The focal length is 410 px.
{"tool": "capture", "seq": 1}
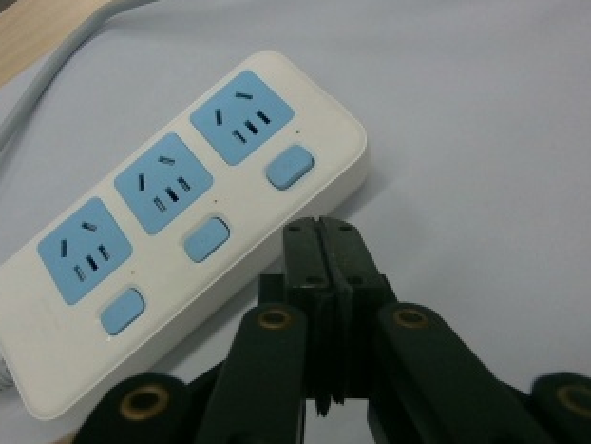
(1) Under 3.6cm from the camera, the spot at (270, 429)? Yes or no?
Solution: No.
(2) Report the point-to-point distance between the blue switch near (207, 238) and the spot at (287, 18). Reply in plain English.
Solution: About 13.7cm.
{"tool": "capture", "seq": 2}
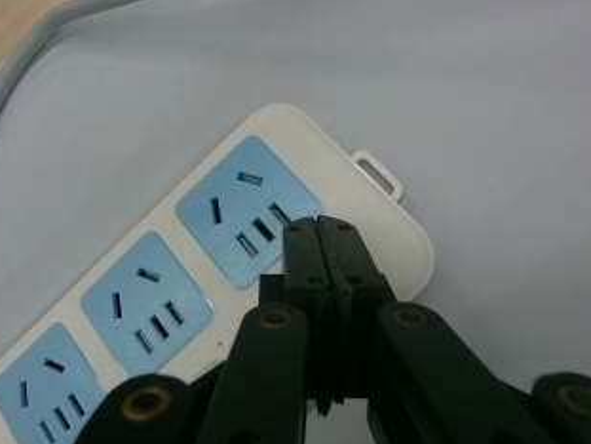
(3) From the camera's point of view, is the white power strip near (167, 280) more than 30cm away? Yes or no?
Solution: No.
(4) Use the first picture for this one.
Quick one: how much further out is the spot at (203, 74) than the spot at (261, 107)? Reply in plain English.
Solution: Roughly 5.0cm farther from the camera.
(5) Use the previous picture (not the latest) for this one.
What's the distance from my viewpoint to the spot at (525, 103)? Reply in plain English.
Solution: 18.1cm or so.
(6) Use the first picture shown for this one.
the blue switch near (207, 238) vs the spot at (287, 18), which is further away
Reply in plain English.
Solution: The farther one is the spot at (287, 18).
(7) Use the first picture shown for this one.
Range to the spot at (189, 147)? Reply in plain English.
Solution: About 17.1cm.
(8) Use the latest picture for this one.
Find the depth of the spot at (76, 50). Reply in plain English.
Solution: The spot at (76, 50) sits about 18.3cm away.
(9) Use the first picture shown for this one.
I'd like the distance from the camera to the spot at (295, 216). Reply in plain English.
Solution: About 15.6cm from the camera.
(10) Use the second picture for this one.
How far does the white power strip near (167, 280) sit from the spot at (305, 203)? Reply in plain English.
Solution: About 4.7cm apart.
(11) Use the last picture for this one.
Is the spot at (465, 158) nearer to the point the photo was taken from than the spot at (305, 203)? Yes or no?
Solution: No.
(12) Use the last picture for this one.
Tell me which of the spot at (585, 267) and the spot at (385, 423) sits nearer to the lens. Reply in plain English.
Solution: The spot at (385, 423) is nearer the lens.
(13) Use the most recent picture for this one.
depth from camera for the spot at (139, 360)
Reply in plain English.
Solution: Approximately 11.9cm.
